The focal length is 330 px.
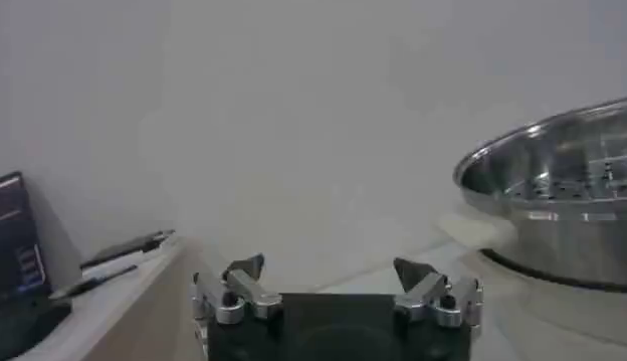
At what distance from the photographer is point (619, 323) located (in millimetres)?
255

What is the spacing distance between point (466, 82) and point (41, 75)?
0.794 m

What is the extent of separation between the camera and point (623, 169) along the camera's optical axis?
41.1 centimetres

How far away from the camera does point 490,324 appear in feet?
1.473

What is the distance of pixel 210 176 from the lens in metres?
0.651

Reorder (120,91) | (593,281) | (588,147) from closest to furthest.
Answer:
(593,281) → (588,147) → (120,91)

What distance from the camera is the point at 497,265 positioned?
1.060ft

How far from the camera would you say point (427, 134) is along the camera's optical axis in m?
0.659

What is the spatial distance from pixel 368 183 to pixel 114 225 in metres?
0.518

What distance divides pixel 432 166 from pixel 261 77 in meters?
0.380

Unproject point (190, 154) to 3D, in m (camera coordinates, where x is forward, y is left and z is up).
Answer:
(0.641, 0.238, 0.051)

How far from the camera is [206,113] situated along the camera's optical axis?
628mm

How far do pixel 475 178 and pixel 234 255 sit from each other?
482mm

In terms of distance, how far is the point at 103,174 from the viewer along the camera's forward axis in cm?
64.0

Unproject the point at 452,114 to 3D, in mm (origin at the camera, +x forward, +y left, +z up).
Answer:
(653, -275, 131)

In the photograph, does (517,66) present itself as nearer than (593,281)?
No

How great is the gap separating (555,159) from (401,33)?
34.0 centimetres

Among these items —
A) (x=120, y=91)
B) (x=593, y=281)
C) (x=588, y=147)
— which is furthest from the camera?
(x=120, y=91)

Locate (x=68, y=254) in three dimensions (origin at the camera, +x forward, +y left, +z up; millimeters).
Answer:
(665, 495, -151)

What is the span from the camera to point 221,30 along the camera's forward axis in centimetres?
60.1

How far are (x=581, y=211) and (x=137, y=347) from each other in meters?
0.770

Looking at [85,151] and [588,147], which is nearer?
[588,147]
